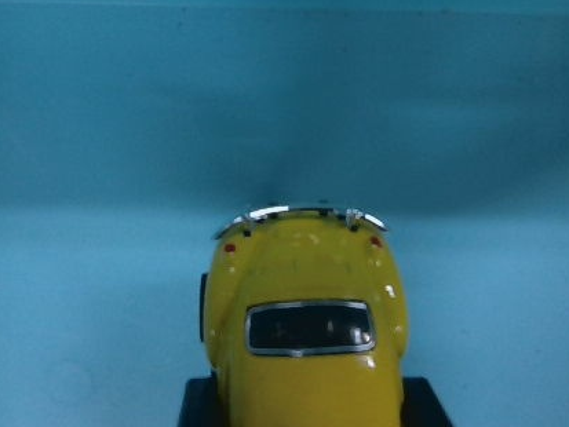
(1) camera to point (296,48) distance pls
Solution: The camera sees point (296,48) at a depth of 18.0 cm.
(2) Using depth, how far is point (153,415) from point (451,232)?
Solution: Going straight from point (153,415) to point (451,232) covers 10.5 cm.
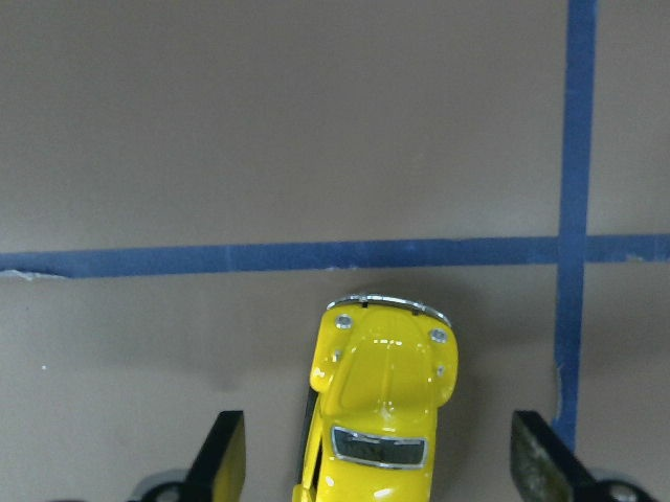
(3) camera to point (471,449) distance pls
Solution: The camera sees point (471,449) at a depth of 18.6 cm.
(4) Using depth, how far is point (329,463) from point (44,352)?
Solution: Going straight from point (329,463) to point (44,352) covers 11.2 cm.
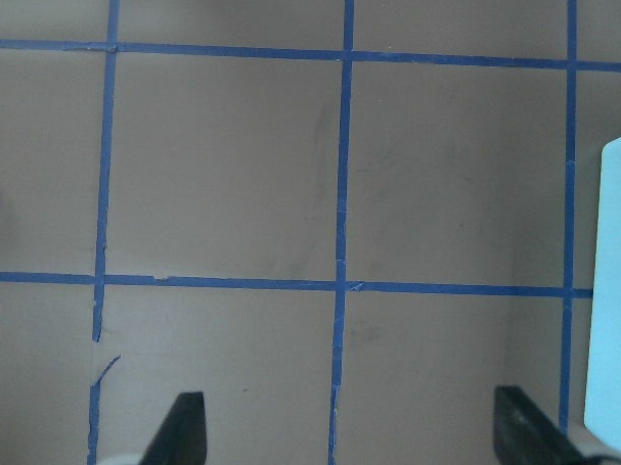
(5) camera to point (325,19) distance pls
Solution: The camera sees point (325,19) at a depth of 48.7 cm.
(6) Using depth, how far is point (351,404) from point (238,322)?
Solution: Going straight from point (351,404) to point (238,322) covers 14.3 cm.
